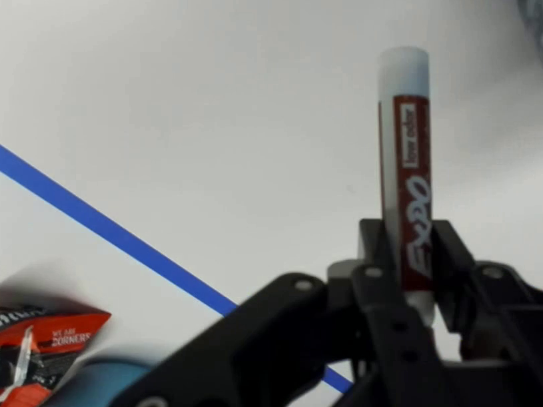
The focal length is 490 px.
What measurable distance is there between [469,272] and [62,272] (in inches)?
15.35

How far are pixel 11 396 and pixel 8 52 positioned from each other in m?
0.32

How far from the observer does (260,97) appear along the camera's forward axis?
279mm

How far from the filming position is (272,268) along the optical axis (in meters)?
0.39

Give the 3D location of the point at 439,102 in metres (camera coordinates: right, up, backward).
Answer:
(0.093, 0.056, -0.263)

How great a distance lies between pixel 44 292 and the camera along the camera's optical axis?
0.46 metres

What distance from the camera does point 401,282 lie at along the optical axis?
0.479 ft

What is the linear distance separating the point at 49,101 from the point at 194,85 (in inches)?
3.64

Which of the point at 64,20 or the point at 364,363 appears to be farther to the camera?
the point at 64,20

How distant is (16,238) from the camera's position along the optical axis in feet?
1.34

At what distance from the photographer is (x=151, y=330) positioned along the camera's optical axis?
1.617 ft

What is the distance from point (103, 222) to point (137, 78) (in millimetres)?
137

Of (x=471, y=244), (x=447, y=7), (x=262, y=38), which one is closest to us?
(x=447, y=7)

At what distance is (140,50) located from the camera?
0.27m

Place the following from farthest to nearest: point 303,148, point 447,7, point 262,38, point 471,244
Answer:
point 471,244 > point 303,148 > point 262,38 > point 447,7

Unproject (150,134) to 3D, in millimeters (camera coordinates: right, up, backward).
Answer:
(-74, 43, -311)

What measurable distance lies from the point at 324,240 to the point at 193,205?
0.319 ft

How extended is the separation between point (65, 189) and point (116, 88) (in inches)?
4.15

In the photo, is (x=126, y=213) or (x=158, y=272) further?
(x=158, y=272)

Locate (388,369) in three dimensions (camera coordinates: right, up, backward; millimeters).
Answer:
(20, -29, -84)

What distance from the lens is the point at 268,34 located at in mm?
252

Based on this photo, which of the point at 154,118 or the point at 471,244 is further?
the point at 471,244

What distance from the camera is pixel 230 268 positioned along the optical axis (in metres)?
0.40
